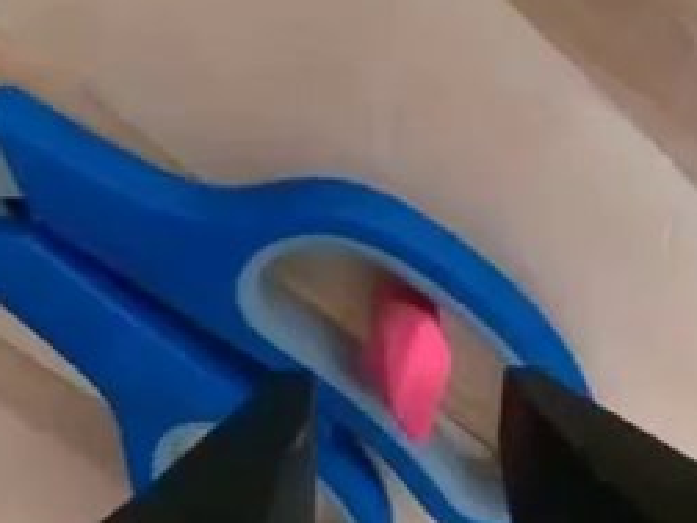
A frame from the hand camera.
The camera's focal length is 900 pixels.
point column 78, row 40 observed depth - 109 millimeters
point column 526, row 131 camera distance - 112 millimeters
depth at point column 620, row 70 - 107 millimeters
point column 1, row 322 camera range - 133 millimeters
range point column 526, row 131 to point column 145, row 31 - 49 millimeters
viewer distance to point column 145, row 31 - 108 millimeters
point column 543, row 325 depth (from camera) - 125 millimeters
